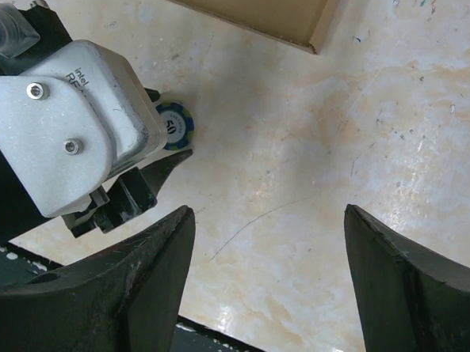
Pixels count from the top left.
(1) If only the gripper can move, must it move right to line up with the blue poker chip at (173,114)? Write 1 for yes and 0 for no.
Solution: 0
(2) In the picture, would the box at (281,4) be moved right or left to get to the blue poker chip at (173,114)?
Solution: Left.
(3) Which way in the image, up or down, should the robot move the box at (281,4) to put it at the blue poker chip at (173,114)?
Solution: Down.
